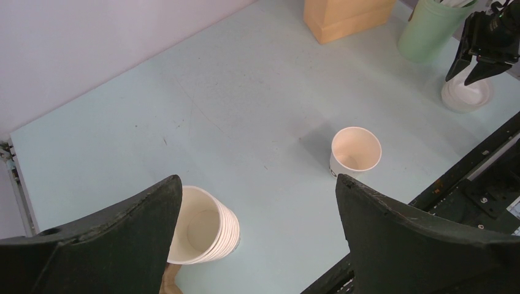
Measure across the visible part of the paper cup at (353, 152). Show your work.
Real size ≈ 9.9 cm
Edges: (332, 152), (381, 152)
Size in pixels = 381 − 332 = 49 px
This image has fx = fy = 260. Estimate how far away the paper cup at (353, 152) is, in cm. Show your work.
Depth = focal length × real size ÷ size in pixels = 260 × 9.9 ÷ 49 = 52.5 cm
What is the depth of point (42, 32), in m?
0.56
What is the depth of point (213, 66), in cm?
71.5
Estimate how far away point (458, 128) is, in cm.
59.5
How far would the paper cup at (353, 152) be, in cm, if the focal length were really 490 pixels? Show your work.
Depth = focal length × real size ÷ size in pixels = 490 × 9.9 ÷ 49 = 99.0 cm
